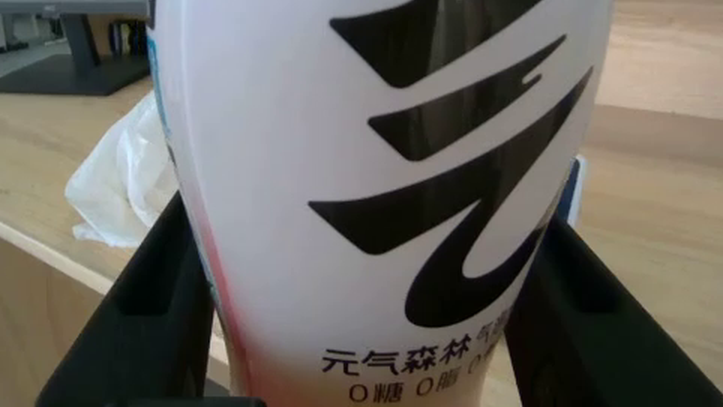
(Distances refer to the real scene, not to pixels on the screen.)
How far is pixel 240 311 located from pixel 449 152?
4.3 centimetres

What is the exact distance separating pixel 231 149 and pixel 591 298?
6.6cm

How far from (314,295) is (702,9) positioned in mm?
588

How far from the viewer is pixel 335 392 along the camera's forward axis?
0.276 ft

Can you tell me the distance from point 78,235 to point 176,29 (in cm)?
33.1

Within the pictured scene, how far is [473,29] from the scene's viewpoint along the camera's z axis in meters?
0.057

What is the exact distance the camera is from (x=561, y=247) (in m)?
0.100

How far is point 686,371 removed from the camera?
0.245 feet

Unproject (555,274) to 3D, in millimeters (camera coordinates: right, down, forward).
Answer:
(35, 13, 93)

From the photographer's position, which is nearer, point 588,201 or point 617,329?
point 617,329

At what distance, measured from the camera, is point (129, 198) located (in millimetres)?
357

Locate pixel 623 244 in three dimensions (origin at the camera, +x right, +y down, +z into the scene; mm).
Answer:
(176, 27, 352)

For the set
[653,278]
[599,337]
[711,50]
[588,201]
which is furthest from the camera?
[711,50]

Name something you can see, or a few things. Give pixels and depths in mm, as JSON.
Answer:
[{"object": "label", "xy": [408, 173], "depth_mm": 64}]

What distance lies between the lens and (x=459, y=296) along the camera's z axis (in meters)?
0.078

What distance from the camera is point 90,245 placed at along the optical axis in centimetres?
35.9

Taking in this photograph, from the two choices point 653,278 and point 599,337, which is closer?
point 599,337

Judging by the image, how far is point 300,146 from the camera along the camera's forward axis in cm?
6.1
